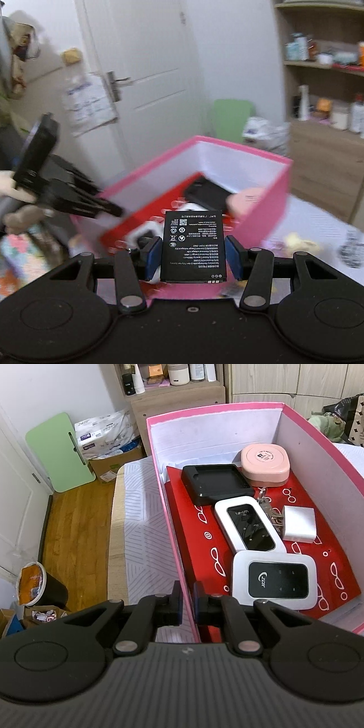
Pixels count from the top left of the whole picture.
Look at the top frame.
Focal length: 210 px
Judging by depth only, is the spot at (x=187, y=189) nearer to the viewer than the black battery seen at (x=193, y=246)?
Nope.
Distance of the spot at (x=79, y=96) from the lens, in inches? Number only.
42.2
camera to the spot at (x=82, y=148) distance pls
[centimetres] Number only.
120.2
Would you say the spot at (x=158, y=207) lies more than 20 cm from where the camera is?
Yep.
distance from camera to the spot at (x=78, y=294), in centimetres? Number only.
5.4
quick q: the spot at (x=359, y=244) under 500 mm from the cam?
Yep.
